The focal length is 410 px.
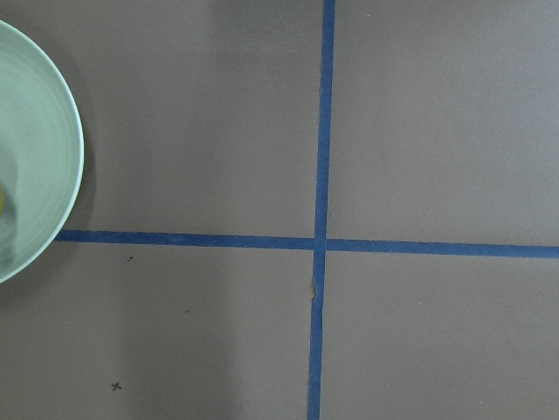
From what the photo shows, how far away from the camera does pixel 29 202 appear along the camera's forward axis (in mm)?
333

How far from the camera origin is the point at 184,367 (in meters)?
0.344

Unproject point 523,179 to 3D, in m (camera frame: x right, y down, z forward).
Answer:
(0.212, -0.026, 0.354)

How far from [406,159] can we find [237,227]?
0.156 meters

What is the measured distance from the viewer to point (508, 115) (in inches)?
13.95

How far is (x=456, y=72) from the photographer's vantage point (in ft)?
1.160

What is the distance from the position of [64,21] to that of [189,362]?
12.12 inches

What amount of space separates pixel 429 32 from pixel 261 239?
0.231 m

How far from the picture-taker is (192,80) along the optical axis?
1.141 ft

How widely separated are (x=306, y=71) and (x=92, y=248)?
0.773 feet

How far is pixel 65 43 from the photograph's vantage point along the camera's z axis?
0.345 metres

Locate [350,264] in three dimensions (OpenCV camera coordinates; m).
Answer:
(0.060, 0.047, 0.349)

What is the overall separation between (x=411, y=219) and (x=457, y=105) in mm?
107

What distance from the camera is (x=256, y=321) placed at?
1.135 feet

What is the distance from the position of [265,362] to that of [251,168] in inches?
6.50

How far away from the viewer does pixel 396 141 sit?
35.1 cm

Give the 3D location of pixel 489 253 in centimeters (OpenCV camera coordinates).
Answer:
(18.1, 3.7, 35.2)

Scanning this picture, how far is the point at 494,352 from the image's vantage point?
13.83 inches
